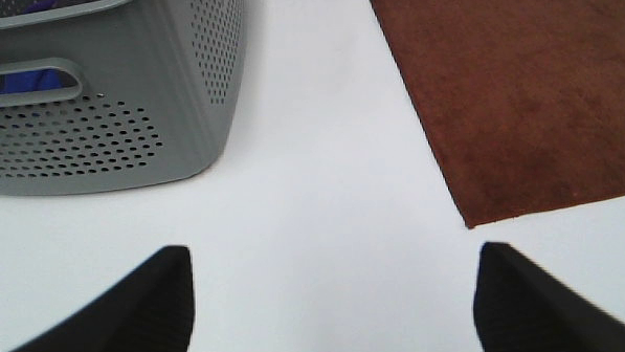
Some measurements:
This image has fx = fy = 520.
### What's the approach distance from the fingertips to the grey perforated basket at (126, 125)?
Something like 27.0 centimeters.

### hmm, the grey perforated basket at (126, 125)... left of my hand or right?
Left.

